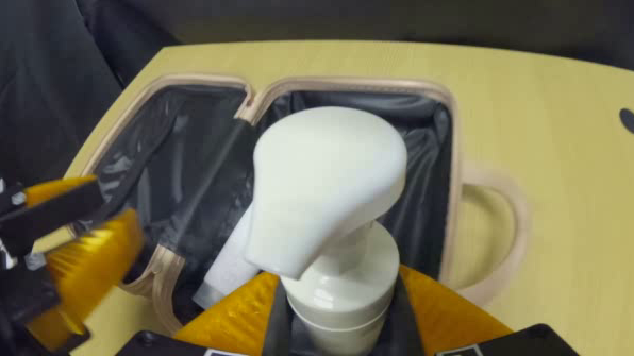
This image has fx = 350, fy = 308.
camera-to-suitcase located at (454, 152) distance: 0.31 m.
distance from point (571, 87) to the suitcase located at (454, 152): 0.28 m.
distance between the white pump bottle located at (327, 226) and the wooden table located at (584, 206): 0.38 m.
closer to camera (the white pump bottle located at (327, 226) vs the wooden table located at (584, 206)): The white pump bottle.
